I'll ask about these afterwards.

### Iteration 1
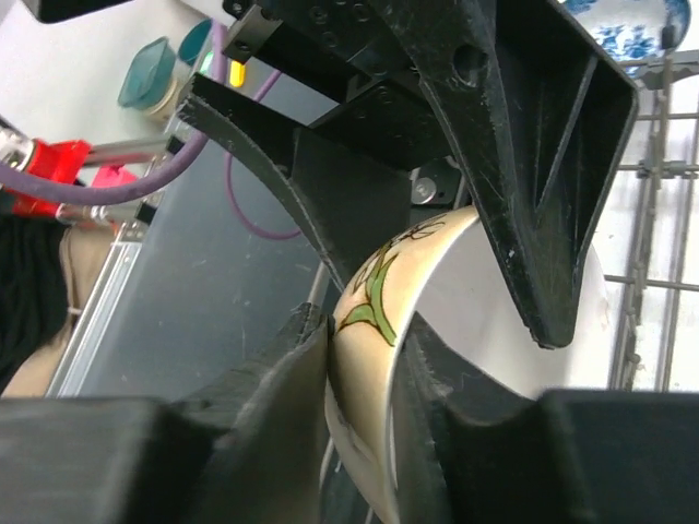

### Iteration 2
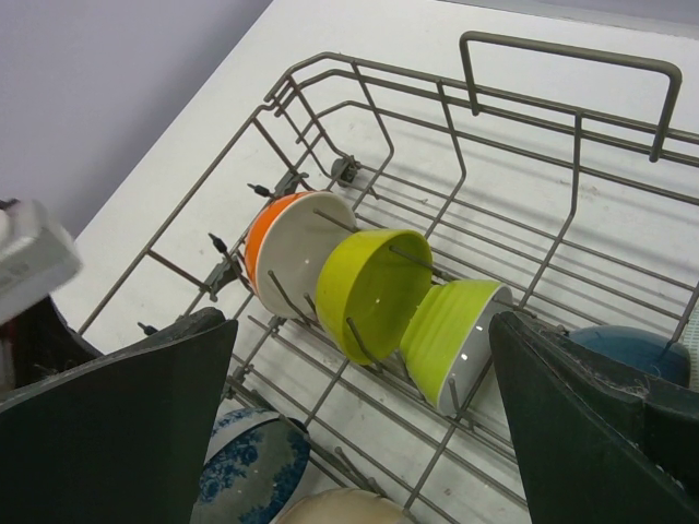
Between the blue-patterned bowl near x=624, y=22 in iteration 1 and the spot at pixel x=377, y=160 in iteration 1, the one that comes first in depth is the spot at pixel x=377, y=160 in iteration 1.
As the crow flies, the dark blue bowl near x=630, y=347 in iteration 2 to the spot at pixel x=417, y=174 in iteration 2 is 31.1 centimeters.
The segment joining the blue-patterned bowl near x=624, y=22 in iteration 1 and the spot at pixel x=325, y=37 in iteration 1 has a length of 36.8 centimeters.
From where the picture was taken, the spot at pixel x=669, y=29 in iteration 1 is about 36.2 centimeters away.
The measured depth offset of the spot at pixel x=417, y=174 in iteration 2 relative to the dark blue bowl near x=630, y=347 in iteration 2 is 26.0 centimeters.
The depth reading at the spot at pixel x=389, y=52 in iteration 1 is 14.6 centimeters.
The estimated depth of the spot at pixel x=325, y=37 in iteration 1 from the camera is 14.1 centimeters.
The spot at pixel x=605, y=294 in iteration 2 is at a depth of 39.6 centimeters.
